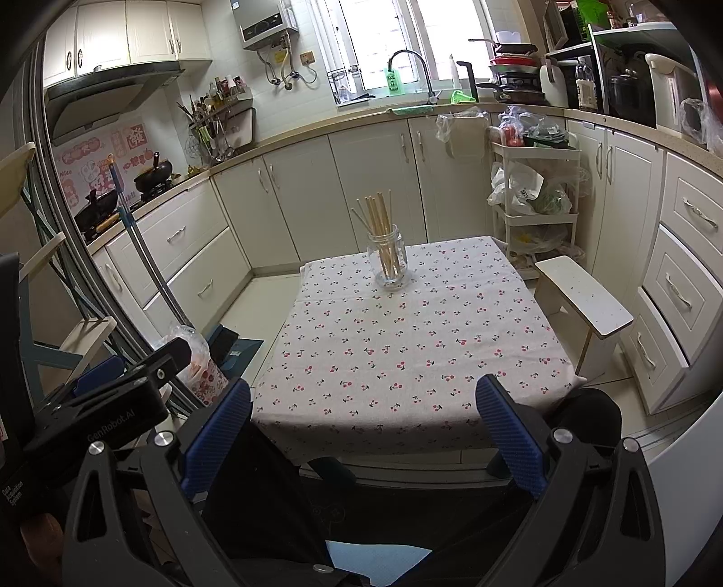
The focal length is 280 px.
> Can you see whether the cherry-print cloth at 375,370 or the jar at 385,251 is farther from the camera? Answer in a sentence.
Of the cherry-print cloth at 375,370 and the jar at 385,251, the camera is farther from the jar.
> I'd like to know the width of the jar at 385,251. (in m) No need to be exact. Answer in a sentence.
To fit around the jar at 385,251, the fingers should spread 0.08 m.
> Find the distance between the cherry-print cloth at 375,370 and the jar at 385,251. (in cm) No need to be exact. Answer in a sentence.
The real-world distance between the cherry-print cloth at 375,370 and the jar at 385,251 is approximately 26 cm.
